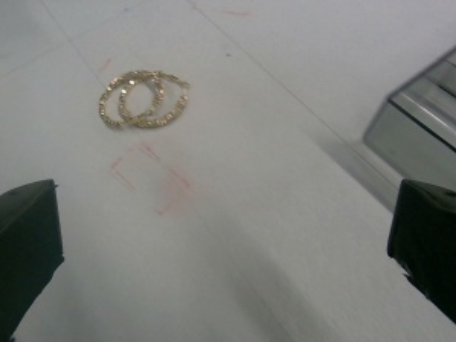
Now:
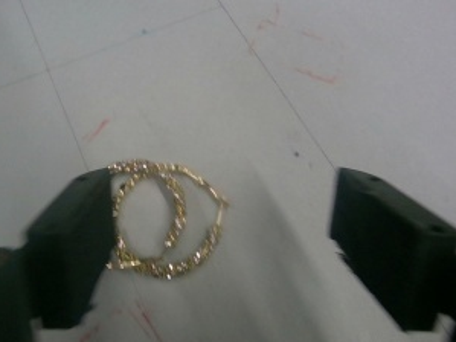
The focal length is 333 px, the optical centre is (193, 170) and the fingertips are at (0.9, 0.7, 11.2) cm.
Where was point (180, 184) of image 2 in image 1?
[159, 81]
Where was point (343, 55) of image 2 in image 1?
out of view
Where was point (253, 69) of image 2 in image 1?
[197, 16]
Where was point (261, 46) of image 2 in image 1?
[200, 4]
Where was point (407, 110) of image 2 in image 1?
[296, 20]
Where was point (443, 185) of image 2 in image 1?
[320, 54]
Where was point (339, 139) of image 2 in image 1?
[254, 43]
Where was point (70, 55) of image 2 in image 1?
[82, 30]
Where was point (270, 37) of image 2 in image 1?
out of view
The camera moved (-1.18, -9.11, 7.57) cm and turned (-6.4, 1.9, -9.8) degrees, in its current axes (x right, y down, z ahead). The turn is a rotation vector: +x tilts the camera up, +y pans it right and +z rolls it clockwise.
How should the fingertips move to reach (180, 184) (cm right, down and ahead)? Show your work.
Match in image 1: (159, 81)
Lens distortion: small
With the camera's turn undone = (159, 81) rotated by (6.4, -1.9, 9.8) degrees = (166, 34)
Parallax in y = 34 - 184 = -150 px
Pixels from centre = 34 - 170 = -136 px
Depth = (focal length * move down - pixels from centre * move ahead) / parallax = (333 * (-9.11) - (-136) * 7.57) / (-150) = (-3033.63 - (-1029.52)) / (-150) = -2004.11 / (-150) = 13.4 cm
Right of the camera = (x - centre x) * depth / focal length = (180 - 193) * 13.4 / 333 = -0.5 cm
Down from the camera = (y - centre y) * depth / focal length = (184 - 170) * 13.4 / 333 = 0.6 cm
Offset = (right, down, depth) - fingertips = (-0.5, 0.6, 13.4) - (0.9, 0.7, 11.2) = (-1.4, -0.1, 2.2) cm
Would the fingertips close on that exact spot? no
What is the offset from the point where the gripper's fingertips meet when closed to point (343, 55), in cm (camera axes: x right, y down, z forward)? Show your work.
Match in image 1: out of view, so can't triangulate
Depth: about 15.8 cm
Right of the camera = (x - centre x) * depth / focal length = (343 - 193) * 15.8 / 333 = 7.1 cm
Down from the camera = (y - centre y) * depth / focal length = (55 - 170) * 15.8 / 333 = -5.5 cm
Offset = (right, down, depth) - fingertips = (7.1, -5.5, 15.8) - (0.9, 0.7, 11.2) = (6.2, -6.2, 4.6) cm
Would the fingertips close on that exact spot? no
